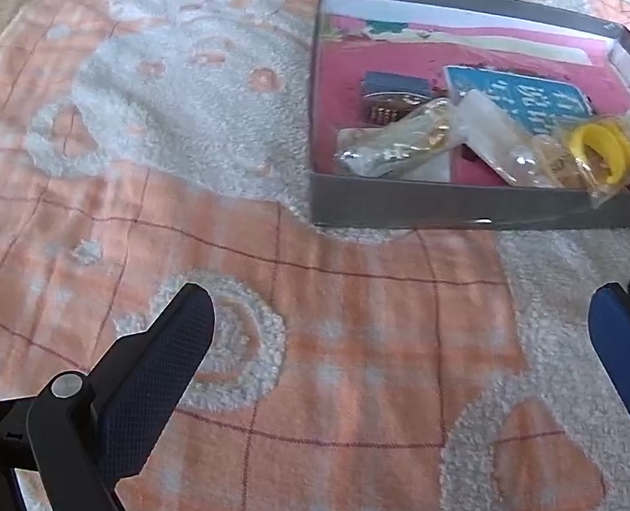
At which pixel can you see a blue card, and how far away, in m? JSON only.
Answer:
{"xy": [520, 103], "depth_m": 0.303}

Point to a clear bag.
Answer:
[606,152]

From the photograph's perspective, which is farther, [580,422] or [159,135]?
[159,135]

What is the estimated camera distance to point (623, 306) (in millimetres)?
87

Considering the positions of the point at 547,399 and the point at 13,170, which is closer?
the point at 547,399

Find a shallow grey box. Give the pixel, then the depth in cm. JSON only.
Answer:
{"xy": [520, 208], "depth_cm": 22.6}

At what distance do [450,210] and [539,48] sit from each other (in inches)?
9.58

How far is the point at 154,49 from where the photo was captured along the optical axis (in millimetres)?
325

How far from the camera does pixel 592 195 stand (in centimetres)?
20.8

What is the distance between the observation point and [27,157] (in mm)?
253

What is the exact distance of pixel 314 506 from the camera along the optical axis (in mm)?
164

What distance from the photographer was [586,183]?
0.22 m

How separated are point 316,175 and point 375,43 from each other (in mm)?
185

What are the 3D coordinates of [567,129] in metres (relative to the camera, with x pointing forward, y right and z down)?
(0.225, 0.141, -0.068)

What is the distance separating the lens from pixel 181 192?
240 millimetres

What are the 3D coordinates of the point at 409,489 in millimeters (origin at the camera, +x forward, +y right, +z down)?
(166, 33, 96)

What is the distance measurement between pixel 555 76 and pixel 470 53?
3.08 inches

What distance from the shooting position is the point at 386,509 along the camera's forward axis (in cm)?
16.3

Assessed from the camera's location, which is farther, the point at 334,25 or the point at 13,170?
the point at 334,25

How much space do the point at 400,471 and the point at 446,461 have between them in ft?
0.06
